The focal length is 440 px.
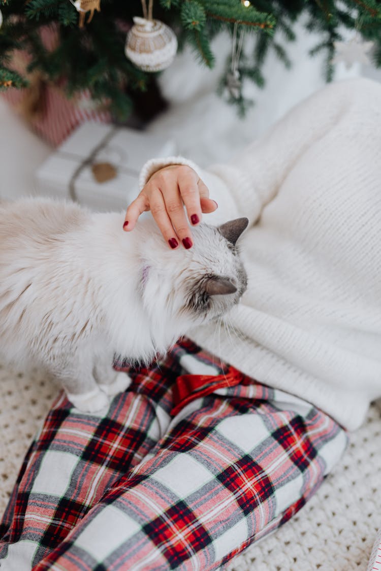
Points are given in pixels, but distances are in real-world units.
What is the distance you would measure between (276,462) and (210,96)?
140cm

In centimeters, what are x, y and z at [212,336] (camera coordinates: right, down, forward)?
(5, 11, 97)

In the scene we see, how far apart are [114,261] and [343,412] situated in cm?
61

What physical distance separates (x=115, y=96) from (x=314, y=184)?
0.73 metres

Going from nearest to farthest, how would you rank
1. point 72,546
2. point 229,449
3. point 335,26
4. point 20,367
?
1. point 72,546
2. point 229,449
3. point 20,367
4. point 335,26

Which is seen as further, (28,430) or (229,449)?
(28,430)

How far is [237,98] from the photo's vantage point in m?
1.36

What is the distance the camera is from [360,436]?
40.9 inches

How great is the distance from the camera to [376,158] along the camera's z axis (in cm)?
92

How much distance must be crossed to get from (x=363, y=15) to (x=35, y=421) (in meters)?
1.20

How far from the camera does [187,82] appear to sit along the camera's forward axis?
5.56 feet

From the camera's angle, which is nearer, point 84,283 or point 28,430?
point 84,283

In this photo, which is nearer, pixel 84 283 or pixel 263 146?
pixel 84 283

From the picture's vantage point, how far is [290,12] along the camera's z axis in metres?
1.18

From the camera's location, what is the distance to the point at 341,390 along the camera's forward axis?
3.16 feet

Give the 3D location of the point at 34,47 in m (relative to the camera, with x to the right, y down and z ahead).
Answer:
(-0.43, -0.65, 1.19)

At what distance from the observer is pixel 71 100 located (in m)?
1.72

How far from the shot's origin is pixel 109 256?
711 mm

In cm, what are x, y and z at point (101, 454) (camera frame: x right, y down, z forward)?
(-17, 33, 86)

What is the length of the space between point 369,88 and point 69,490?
1.08m

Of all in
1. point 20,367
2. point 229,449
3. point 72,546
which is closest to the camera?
point 72,546

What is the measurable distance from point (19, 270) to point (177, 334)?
290 mm

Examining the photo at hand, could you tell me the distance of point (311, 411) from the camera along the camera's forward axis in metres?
0.93
